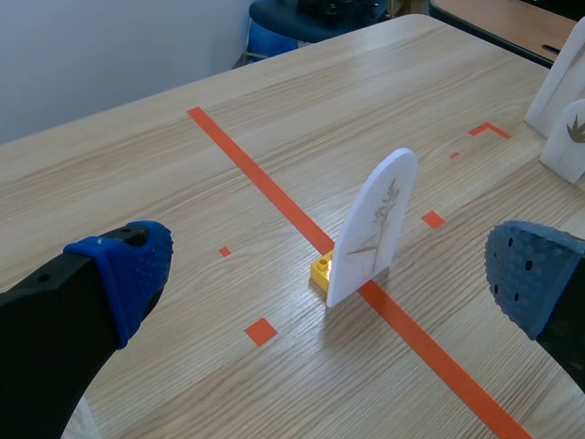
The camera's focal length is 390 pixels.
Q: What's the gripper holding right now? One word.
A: Nothing
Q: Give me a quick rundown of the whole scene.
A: A light wood-grain table is marked with a long orange-red tape line and several small tape pieces. A white round-topped panel with a plant design stands on the line with a yellow block behind it, and more white panels are at the right edge. Two blue-tipped gripper fingers come in from the left and right, with a pale wall and part of another table in the background.
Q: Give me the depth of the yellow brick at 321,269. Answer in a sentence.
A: The camera sees the yellow brick at 321,269 at a depth of 34.5 centimeters.
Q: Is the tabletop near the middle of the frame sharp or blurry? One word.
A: Sharp
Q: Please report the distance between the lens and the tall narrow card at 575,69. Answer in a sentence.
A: The tall narrow card at 575,69 lies at roughly 46.0 centimeters from the camera.
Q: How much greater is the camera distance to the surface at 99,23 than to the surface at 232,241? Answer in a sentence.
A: Taking the surface at 232,241 as the reference, the surface at 99,23 is farther away by 79.4 centimeters.
